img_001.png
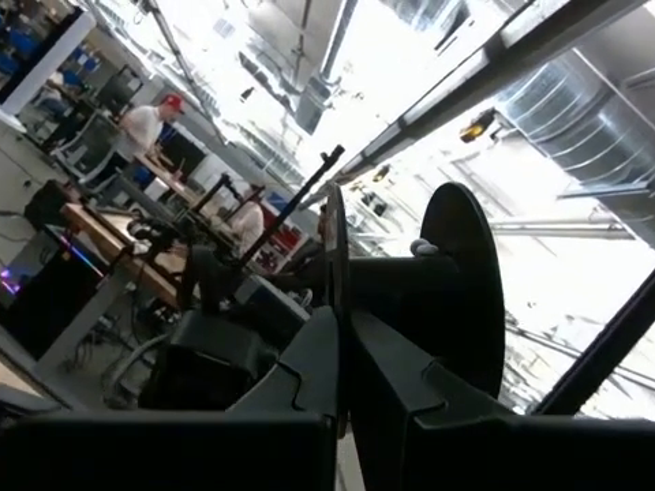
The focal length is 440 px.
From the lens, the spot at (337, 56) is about 4.42 metres away.
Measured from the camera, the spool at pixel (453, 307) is 0.13 metres away.
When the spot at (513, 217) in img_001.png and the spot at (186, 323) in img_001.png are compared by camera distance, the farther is the spot at (513, 217) in img_001.png.
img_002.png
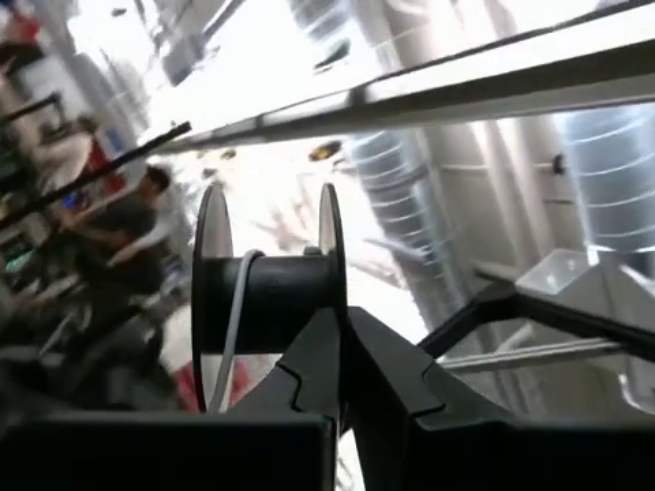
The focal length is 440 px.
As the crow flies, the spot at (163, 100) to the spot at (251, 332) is 5.84 metres.
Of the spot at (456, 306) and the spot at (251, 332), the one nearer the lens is the spot at (251, 332).
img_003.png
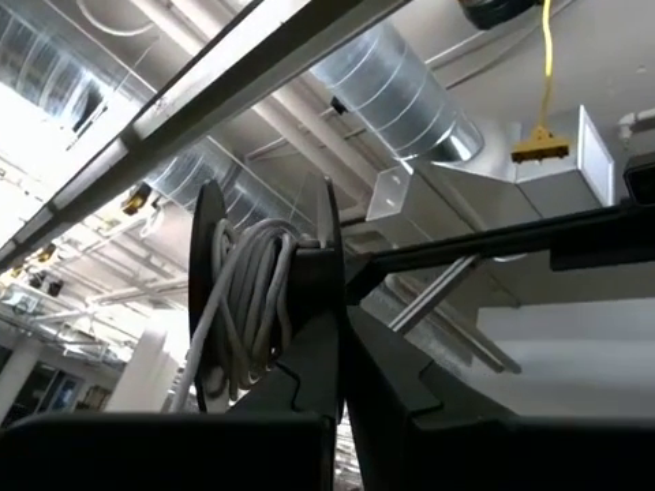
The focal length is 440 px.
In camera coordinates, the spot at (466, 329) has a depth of 3.31 metres.
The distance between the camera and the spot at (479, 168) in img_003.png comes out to 1.78 metres.
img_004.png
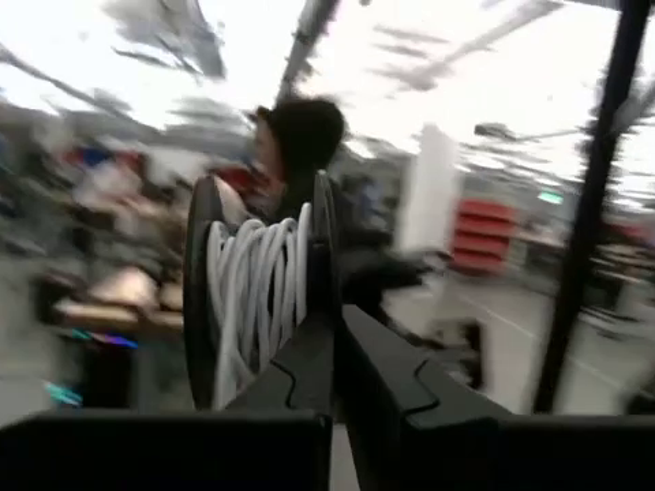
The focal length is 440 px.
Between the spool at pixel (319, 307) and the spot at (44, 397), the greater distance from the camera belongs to the spot at (44, 397).
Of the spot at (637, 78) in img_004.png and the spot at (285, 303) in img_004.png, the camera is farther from the spot at (637, 78) in img_004.png.
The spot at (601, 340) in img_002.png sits 0.66 metres from the camera.
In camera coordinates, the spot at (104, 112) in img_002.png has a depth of 4.96 metres.
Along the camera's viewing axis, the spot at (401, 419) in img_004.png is 0.06 metres out.
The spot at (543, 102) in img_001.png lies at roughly 2.63 metres from the camera.
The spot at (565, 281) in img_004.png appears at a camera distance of 0.66 metres.
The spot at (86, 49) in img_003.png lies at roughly 2.21 metres from the camera.
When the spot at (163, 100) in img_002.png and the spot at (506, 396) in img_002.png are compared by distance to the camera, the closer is the spot at (506, 396) in img_002.png.
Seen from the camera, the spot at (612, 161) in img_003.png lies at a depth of 1.81 metres.
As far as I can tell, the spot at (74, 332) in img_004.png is 2.27 metres from the camera.
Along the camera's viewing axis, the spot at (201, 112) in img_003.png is 1.42 metres out.
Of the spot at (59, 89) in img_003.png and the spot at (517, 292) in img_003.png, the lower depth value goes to the spot at (59, 89) in img_003.png.
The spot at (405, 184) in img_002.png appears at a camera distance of 2.94 metres.
